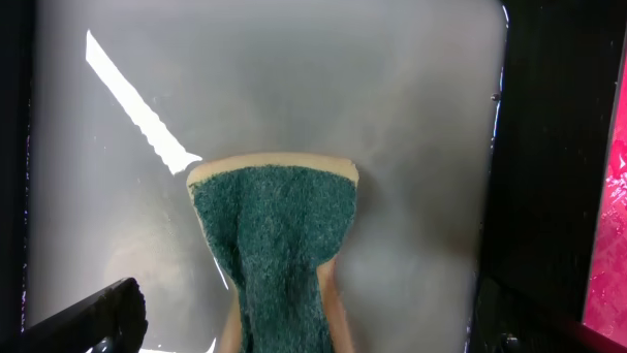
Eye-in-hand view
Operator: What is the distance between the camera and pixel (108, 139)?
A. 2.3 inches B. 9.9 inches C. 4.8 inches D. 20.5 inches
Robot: C
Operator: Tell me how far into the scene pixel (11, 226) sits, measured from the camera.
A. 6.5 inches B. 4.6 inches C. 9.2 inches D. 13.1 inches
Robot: B
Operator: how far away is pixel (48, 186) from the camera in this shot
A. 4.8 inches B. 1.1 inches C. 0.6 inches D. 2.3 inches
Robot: A
